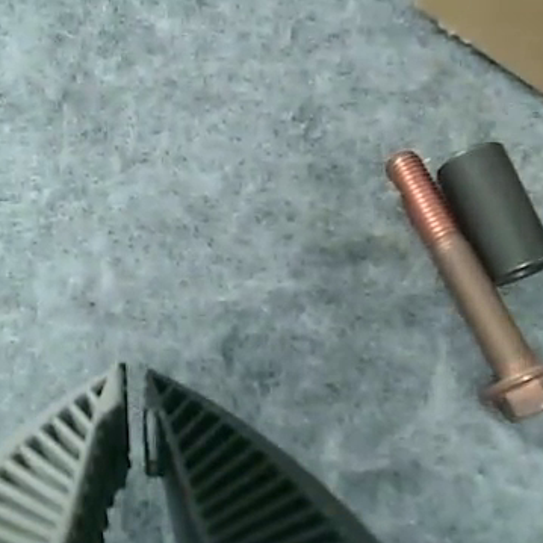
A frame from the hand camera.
Estimate, in the real 3D scene, the distance from the bolt at x=471, y=295 to the spare sleeve at x=496, y=215. Reply in plain English. Between the bolt at x=471, y=295 and the spare sleeve at x=496, y=215, the distance is 2.2 cm.
what length is the spare sleeve at x=496, y=215
Reply in plain English. Along its longest axis, the spare sleeve at x=496, y=215 measures 3.6 cm.
